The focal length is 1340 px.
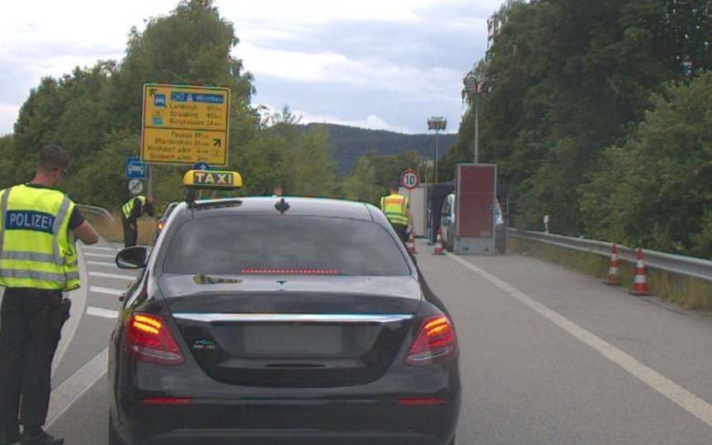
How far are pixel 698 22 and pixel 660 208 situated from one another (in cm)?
1651

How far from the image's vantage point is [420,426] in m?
6.43

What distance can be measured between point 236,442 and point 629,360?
7.48 m

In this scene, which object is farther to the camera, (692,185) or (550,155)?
(550,155)

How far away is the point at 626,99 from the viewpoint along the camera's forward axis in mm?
40959

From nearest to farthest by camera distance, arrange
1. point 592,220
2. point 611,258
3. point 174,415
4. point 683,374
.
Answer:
point 174,415
point 683,374
point 611,258
point 592,220

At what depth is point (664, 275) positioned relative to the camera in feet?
76.2

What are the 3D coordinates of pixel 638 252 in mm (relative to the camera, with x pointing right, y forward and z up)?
(4896, 23325, -490)

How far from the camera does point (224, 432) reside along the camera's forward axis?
6.20 metres

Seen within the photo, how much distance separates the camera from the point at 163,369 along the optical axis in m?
6.25

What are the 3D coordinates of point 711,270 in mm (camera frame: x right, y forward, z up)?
(5215, 19738, -666)

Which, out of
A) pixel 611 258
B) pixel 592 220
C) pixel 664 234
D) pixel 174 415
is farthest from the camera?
pixel 592 220

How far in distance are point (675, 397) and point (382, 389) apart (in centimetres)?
489

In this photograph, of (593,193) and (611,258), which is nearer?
(611,258)

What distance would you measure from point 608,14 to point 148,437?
1470 inches

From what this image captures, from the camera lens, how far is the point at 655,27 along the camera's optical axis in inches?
1590

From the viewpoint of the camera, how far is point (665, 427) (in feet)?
29.8

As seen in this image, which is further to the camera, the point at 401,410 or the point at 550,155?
the point at 550,155

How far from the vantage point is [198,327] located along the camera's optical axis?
6226 mm

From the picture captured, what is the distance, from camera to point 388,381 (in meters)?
6.33

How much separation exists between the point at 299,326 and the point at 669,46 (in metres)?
38.1

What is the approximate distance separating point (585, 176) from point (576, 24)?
15.9ft

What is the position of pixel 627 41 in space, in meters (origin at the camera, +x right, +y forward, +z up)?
(8.18, 40.34, 5.20)
